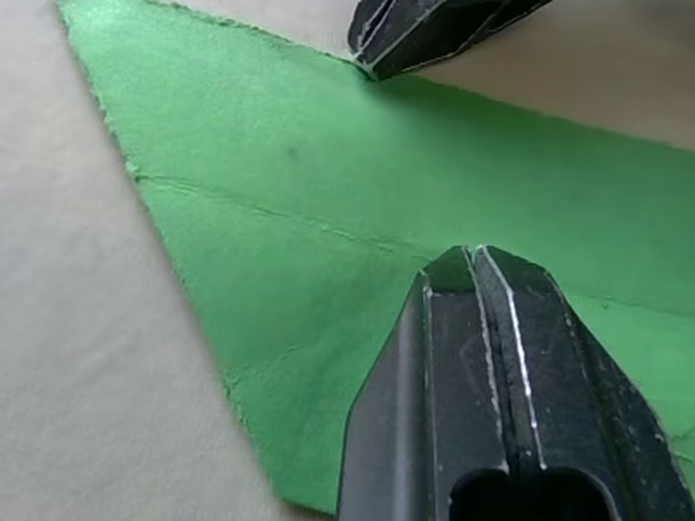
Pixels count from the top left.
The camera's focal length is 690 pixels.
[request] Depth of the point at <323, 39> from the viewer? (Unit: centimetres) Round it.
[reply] around 12 centimetres
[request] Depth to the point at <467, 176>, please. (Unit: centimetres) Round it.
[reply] around 11 centimetres
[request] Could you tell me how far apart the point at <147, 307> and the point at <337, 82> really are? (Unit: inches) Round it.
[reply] around 2 inches
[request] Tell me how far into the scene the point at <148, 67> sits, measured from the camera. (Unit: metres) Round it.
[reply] around 0.11 metres
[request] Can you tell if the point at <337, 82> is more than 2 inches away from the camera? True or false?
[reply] true
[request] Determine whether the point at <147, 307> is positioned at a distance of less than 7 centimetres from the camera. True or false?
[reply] false
